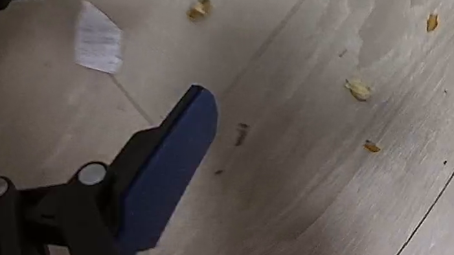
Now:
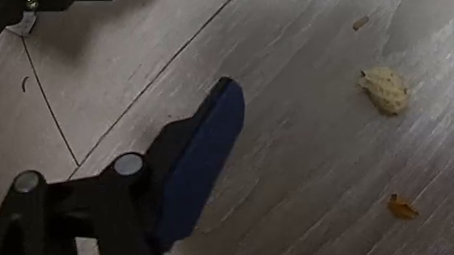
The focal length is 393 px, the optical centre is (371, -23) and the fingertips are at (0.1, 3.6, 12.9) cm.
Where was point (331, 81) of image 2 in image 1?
[330, 85]
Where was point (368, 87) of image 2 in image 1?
[350, 87]
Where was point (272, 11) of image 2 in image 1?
[294, 48]
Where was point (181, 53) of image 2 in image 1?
[241, 76]
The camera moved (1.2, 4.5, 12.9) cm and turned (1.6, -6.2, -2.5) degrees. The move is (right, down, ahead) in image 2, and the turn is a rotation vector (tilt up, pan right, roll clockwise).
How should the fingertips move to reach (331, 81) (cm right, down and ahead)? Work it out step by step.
In image 1: (330, 85)
Lens distortion: small
Without the rotation = (330, 85) rotated by (-1.6, 6.2, 2.5) degrees = (368, 95)
Shift in x = 368 - 331 = 37 px
Pixels from centre = 368 - 371 = -3 px
Depth = (focal length * move right - pixels from centre * move ahead) / shift = (393 * 1.2 - (-3) * 12.9) / 37 = (471.6 - (-38.7)) / 37 = 510.3 / 37 = 13.8 cm
Right of the camera = (x - centre x) * depth / focal length = (331 - 371) * 13.8 / 393 = -1.4 cm
Down from the camera = (y - centre y) * depth / focal length = (81 - (-23)) * 13.8 / 393 = 3.7 cm
Offset = (right, down, depth) - fingertips = (-1.4, 3.7, 13.8) - (0.1, 3.6, 12.9) = (-1.5, 0.1, 0.9) cm
Between the fingers? maybe
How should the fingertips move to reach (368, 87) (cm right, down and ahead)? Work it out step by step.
In image 1: (350, 87)
Lens distortion: small
Without the rotation = (350, 87) rotated by (-1.6, 6.2, 2.5) degrees = (387, 99)
Shift in x = 387 - 368 = 19 px
Pixels from centre = 387 - 371 = 16 px
Depth = (focal length * move right - pixels from centre * move ahead) / shift = (393 * 1.2 - 16 * 12.9) / 19 = (471.6 - 206.4) / 19 = 265.2 / 19 = 14.0 cm
Right of the camera: about -0.1 cm
Down from the camera: about 4.1 cm
Offset = (right, down, depth) - fingertips = (-0.1, 4.1, 14.0) - (0.1, 3.6, 12.9) = (-0.2, 0.5, 1.1) cm
Between the fingers? maybe
